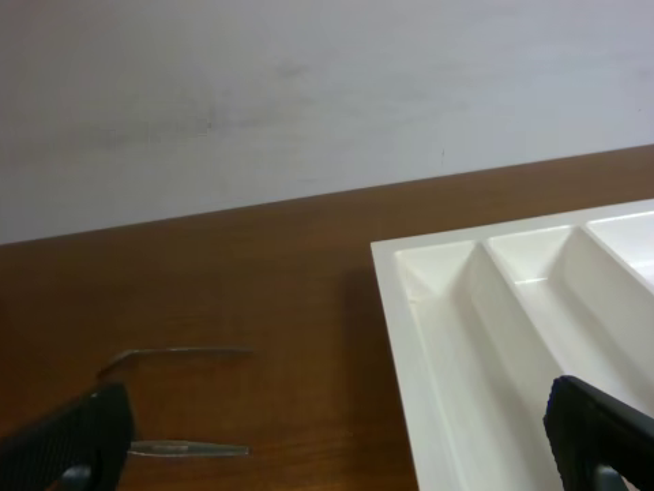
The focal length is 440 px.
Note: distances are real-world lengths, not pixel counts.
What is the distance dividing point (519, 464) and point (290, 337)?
7.86 inches

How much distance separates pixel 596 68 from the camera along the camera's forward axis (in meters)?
0.547

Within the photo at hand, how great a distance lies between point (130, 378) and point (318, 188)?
34.9 cm

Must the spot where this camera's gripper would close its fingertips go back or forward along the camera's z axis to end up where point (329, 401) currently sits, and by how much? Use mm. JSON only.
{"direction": "forward", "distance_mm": 223}

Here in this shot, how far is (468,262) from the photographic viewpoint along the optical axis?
0.379m

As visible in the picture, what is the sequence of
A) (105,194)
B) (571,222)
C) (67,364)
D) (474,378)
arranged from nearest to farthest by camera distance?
(474,378)
(571,222)
(67,364)
(105,194)

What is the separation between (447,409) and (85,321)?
0.367m

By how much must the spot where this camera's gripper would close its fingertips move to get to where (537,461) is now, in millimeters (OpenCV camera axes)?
(123, 95, 162)

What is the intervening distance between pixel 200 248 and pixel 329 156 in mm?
207

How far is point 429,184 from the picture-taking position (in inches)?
23.58

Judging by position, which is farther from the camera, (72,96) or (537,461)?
(72,96)

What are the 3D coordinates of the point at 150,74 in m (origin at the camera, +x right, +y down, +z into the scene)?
(-0.217, -0.211, 0.551)

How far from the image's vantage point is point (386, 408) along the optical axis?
1.003 ft

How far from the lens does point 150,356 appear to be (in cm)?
39.4

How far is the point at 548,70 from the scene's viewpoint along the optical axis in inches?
21.59

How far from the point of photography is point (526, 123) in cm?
58.0

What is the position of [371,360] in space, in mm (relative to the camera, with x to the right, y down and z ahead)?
(35, 90, 345)

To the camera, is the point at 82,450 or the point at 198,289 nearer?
the point at 82,450

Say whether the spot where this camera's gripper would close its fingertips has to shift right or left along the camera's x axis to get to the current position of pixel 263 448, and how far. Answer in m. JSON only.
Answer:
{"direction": "left", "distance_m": 0.045}

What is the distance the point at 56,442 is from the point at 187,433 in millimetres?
269

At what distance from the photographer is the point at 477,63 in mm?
545

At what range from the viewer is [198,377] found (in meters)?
0.362

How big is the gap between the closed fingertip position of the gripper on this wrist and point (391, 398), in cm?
23.3

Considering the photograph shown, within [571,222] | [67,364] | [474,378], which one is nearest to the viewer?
[474,378]

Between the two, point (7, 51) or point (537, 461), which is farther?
point (7, 51)

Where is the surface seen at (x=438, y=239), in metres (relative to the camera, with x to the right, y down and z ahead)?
(0.096, -0.005, 0.380)

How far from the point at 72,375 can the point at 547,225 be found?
0.430 meters
